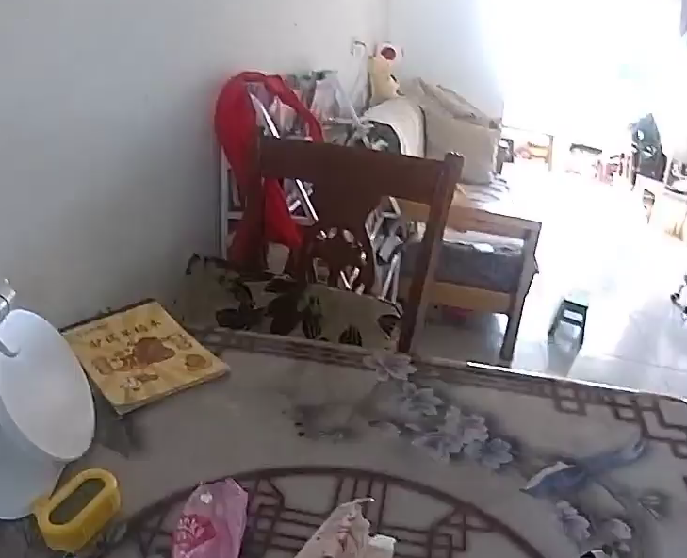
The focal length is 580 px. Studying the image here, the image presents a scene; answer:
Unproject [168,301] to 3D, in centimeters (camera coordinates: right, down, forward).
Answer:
(-32.9, 3.5, 106.1)

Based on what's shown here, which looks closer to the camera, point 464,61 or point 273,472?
point 273,472

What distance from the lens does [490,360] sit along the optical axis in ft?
7.298

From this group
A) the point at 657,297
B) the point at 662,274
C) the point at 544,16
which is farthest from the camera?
the point at 544,16

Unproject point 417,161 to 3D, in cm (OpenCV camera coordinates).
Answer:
(13.2, -21.6, 103.7)

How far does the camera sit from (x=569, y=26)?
176.46 inches

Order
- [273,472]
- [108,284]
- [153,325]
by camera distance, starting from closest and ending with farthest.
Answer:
1. [273,472]
2. [153,325]
3. [108,284]

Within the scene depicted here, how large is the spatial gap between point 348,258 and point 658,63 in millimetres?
4714

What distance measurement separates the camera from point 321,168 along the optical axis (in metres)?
1.115

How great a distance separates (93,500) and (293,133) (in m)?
1.093

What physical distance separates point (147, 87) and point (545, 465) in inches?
31.99

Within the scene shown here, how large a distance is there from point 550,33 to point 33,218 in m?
4.921

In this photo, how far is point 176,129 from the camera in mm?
1022

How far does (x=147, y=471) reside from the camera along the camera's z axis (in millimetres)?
513

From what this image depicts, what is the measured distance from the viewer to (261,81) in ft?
4.060

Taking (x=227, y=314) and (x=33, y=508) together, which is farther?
(x=227, y=314)

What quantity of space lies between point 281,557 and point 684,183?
4850 mm

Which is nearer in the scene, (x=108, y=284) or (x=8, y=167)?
(x=8, y=167)

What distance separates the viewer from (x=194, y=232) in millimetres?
1158

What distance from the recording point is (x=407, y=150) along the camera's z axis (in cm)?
233.8

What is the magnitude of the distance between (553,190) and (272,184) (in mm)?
4071

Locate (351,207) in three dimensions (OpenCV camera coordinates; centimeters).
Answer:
(1.6, -13.8, 111.2)

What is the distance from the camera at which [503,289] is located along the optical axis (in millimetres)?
2235
